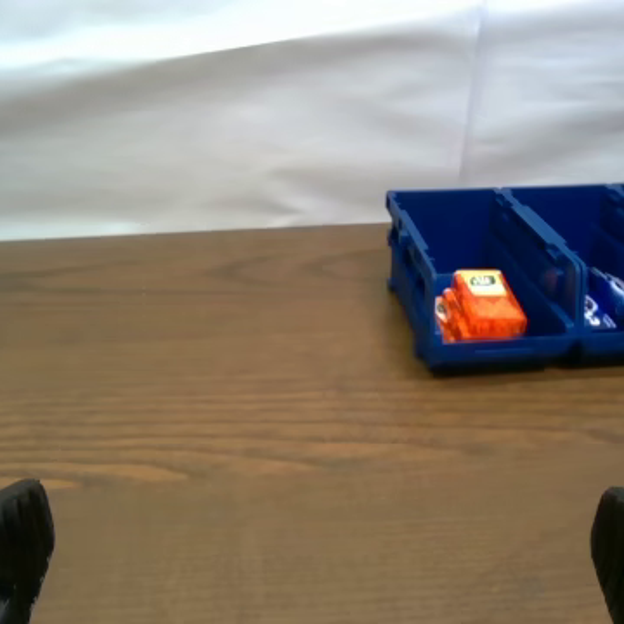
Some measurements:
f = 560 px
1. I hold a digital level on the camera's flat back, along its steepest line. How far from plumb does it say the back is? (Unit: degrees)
32
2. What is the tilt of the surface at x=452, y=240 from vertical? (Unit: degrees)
5
